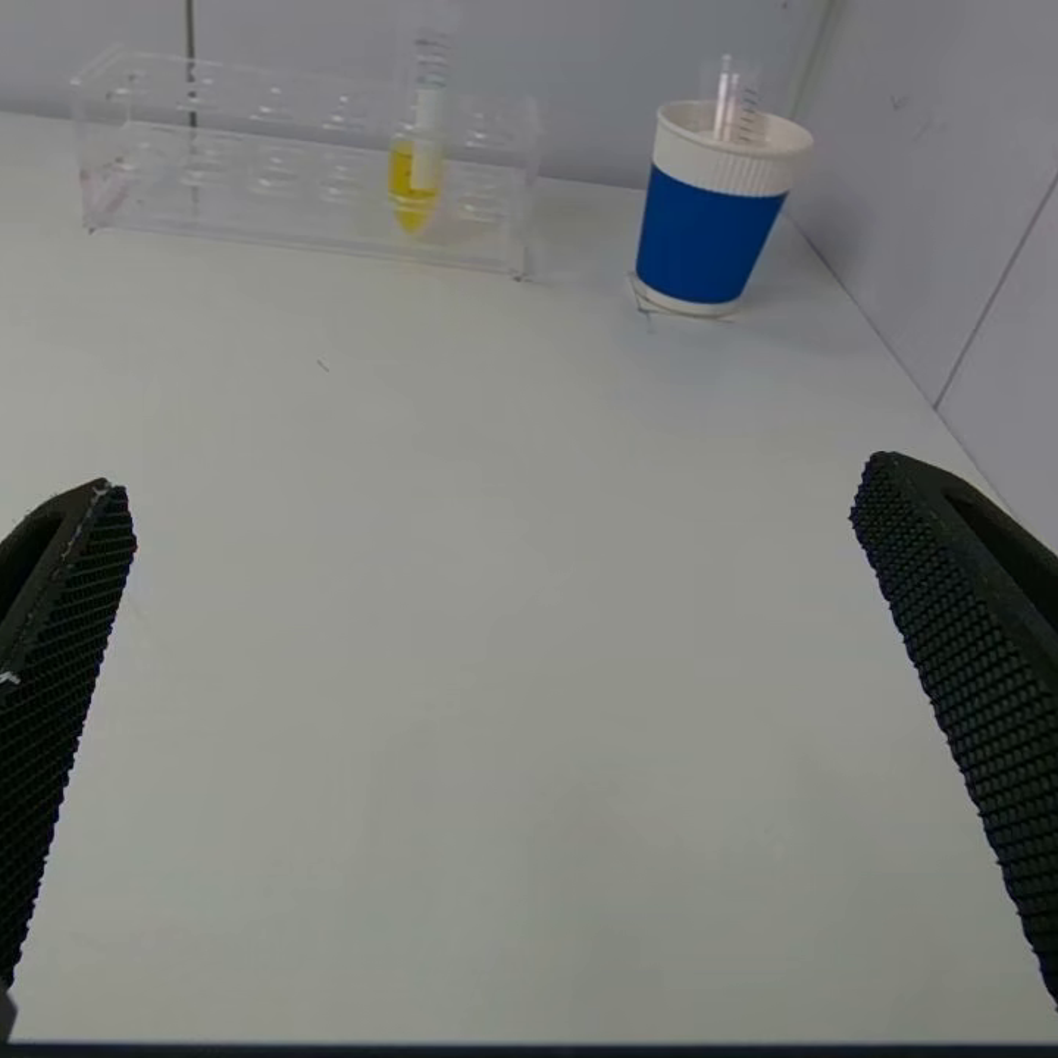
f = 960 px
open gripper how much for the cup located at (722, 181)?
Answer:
~0.063 metres
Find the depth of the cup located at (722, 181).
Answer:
~0.456 metres
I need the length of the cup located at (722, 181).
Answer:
~0.089 metres
